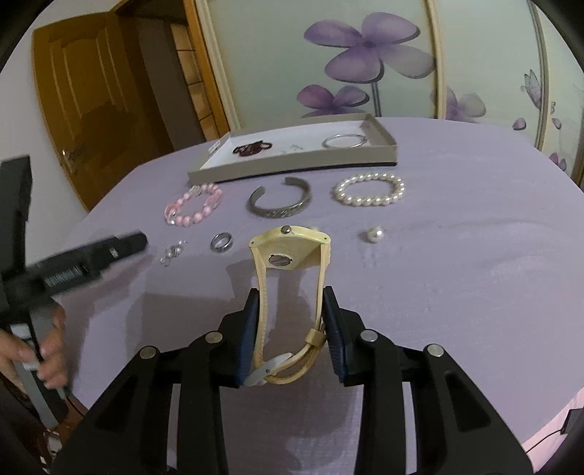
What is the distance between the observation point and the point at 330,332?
0.09 meters

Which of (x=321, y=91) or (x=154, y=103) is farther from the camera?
(x=154, y=103)

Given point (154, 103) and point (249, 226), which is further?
point (154, 103)

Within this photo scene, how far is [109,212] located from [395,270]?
502mm

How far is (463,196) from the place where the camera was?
0.633 feet

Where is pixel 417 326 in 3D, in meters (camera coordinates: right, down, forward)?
(0.078, 0.055, 0.115)

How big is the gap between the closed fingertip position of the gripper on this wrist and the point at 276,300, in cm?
2.6

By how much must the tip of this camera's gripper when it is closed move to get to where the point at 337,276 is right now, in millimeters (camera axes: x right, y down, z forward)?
(32, -9, 28)

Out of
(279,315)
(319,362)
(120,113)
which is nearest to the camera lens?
(319,362)

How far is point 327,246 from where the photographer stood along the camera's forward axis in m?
0.12

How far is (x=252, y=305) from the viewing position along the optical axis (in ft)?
0.32

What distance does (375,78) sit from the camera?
2.013 feet

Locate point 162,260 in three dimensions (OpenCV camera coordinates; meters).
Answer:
(-0.133, 0.024, 0.205)

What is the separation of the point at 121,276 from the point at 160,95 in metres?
2.13

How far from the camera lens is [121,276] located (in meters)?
0.20

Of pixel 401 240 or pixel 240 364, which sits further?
pixel 401 240

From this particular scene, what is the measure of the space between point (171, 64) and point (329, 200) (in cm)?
262.8

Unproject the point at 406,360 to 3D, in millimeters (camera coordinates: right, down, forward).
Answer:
(40, 44, 64)

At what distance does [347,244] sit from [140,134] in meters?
1.79

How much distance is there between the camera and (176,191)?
326mm

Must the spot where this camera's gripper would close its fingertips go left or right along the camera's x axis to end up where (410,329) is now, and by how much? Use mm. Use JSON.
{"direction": "right", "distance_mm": 71}

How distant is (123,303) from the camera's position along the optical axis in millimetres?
171

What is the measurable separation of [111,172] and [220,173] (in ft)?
4.37

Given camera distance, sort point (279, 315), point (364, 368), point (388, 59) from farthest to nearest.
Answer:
point (388, 59)
point (279, 315)
point (364, 368)

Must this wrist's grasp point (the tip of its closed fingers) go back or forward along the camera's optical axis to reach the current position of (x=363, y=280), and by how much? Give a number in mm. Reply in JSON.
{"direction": "forward", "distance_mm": 21}

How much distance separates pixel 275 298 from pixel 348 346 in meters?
0.09

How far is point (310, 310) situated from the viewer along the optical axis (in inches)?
5.58
